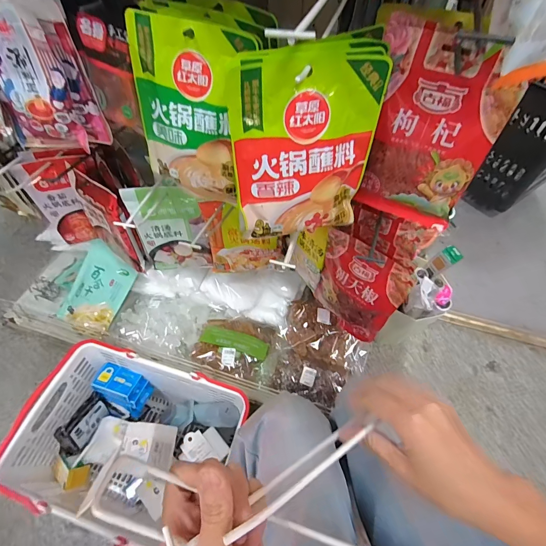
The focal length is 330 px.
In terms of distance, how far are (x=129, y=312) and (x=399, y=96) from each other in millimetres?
758

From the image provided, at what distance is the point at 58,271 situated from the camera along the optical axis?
92.6 centimetres

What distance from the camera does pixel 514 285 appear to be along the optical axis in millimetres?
1218

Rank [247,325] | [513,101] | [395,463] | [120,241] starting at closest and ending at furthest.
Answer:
[395,463], [513,101], [120,241], [247,325]

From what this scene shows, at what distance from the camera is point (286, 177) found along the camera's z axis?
381 mm

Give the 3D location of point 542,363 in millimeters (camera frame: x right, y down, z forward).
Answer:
(810, 273, 1006)

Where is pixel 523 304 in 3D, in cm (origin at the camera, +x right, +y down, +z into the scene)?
(89.9, 11.1, 120.0)

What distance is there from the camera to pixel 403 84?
15.01 inches

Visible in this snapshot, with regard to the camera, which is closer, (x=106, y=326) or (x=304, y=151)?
(x=304, y=151)

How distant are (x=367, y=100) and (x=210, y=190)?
0.23 meters

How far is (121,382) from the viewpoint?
802mm

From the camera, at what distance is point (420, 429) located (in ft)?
0.95

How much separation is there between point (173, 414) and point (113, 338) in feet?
0.77

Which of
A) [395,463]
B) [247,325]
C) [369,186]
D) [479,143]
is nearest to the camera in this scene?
[395,463]

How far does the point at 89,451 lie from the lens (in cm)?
75.1

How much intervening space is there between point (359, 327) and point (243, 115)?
0.47 meters

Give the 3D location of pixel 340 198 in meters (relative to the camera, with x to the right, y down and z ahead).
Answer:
(0.088, -0.096, 0.432)

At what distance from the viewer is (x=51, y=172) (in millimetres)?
672

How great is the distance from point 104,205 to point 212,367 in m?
0.41

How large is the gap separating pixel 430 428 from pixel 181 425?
657mm

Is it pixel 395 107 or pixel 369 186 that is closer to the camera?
pixel 395 107

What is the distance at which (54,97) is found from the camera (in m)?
0.43

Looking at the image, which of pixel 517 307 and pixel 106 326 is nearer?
pixel 106 326
